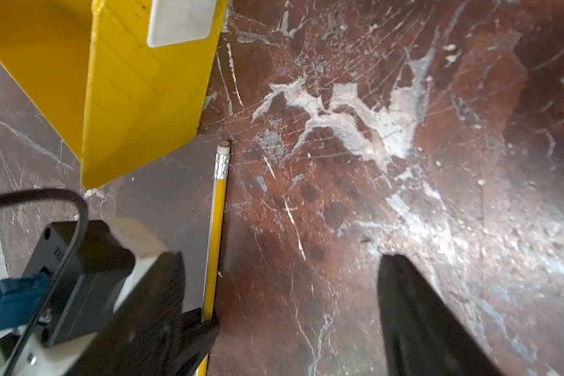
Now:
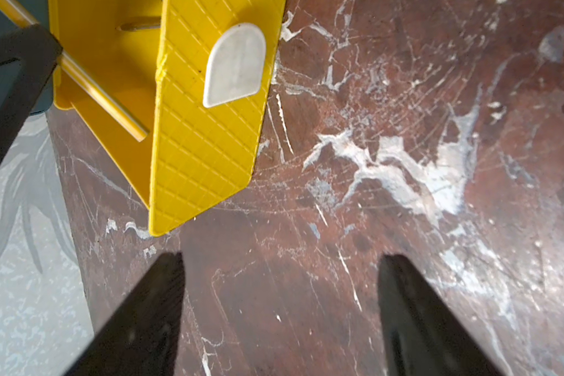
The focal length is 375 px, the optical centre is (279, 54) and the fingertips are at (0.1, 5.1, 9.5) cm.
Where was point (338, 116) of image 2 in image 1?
[292, 64]
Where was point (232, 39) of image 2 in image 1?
out of view
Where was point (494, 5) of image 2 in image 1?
out of view
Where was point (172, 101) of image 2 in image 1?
[110, 37]
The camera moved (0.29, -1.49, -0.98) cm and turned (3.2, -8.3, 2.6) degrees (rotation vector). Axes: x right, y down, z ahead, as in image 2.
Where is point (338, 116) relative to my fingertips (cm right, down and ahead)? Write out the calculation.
Match in image 1: (292, 64)
Lens distortion: small, but non-square pixels can throw off triangulation
Depth by eye ≈ 18.3 cm
Right of the camera = (x − centre x) × depth ÷ focal length = (338 − 279) × 18.3 ÷ 375 = 2.9 cm
Down from the camera = (y − centre y) × depth ÷ focal length = (116 − 54) × 18.3 ÷ 375 = 3.0 cm
Offset = (right, down, depth) − fingertips = (2.9, 3.0, 18.3) − (0.1, 5.1, 9.5) = (2.8, -2.1, 8.8) cm
Between the fingers? no
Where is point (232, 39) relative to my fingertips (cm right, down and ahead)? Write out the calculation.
Match in image 1: out of view, so can't triangulate
Depth by eye ≈ 16.8 cm
Right of the camera = (x − centre x) × depth ÷ focal length = (232 − 279) × 16.8 ÷ 375 = -2.1 cm
Down from the camera = (y − centre y) × depth ÷ focal length = (39 − 54) × 16.8 ÷ 375 = -0.7 cm
Offset = (right, down, depth) − fingertips = (-2.1, -0.7, 16.8) − (0.1, 5.1, 9.5) = (-2.2, -5.8, 7.3) cm
Between the fingers? no
